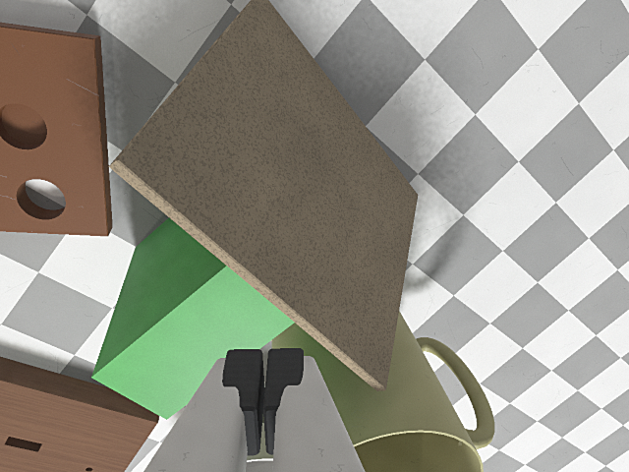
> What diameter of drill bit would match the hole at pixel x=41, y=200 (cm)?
Approximately 2.4 centimetres
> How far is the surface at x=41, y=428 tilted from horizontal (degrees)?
Approximately 0°
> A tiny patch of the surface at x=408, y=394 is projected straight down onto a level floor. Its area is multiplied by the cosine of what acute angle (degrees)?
Approximately 90°
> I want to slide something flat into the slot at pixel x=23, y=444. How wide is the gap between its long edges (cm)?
Approximately 0.9 centimetres
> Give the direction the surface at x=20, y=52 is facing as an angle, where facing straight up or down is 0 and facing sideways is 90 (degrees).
Approximately 0°
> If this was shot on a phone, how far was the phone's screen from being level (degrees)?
Approximately 31°
